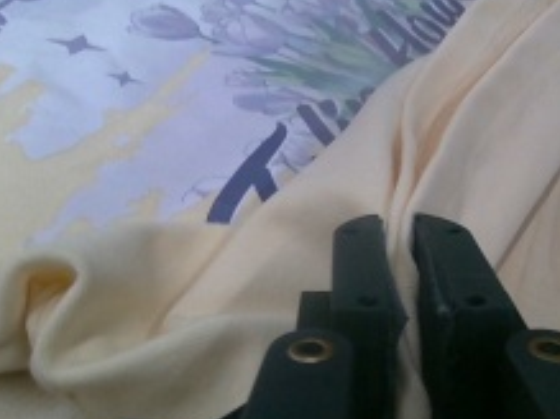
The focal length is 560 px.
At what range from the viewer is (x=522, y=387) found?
0.202 ft

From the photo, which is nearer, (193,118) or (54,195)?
(54,195)

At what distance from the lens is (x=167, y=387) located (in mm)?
95

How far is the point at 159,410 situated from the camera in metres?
0.095

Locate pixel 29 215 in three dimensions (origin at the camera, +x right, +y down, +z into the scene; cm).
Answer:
(-6.0, 0.2, 14.2)

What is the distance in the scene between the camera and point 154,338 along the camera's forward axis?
98mm

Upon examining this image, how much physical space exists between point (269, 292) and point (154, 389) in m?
0.030

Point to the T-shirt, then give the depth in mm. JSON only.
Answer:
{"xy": [118, 152], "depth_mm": 158}

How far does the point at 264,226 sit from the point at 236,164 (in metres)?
0.035

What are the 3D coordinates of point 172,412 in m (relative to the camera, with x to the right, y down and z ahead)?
(-0.018, 0.034, 0.095)

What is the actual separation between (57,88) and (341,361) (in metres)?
0.138

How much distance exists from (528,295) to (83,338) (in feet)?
0.357

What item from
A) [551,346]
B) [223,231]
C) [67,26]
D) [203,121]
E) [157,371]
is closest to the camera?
[551,346]

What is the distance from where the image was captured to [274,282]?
0.378 feet

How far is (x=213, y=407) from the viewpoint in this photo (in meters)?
0.095

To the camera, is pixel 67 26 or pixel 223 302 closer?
pixel 223 302

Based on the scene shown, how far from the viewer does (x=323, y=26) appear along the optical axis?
209 millimetres

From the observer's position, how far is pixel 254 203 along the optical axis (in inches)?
5.91
